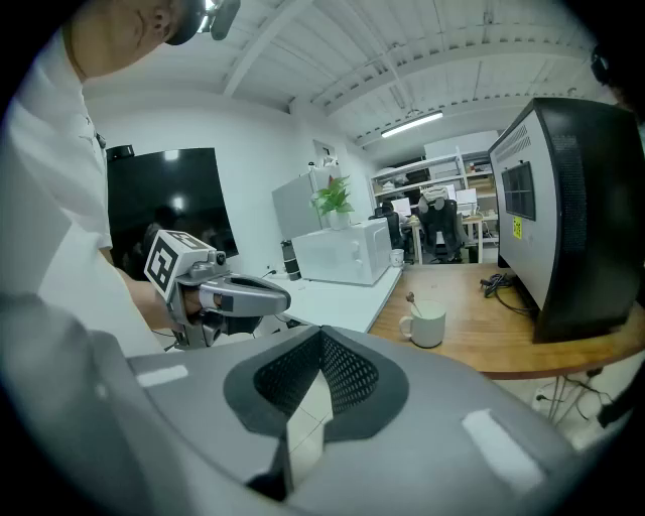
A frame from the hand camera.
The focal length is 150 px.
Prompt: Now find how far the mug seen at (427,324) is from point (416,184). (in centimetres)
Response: 317.4

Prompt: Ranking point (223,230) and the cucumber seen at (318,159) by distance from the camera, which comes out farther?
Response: not found

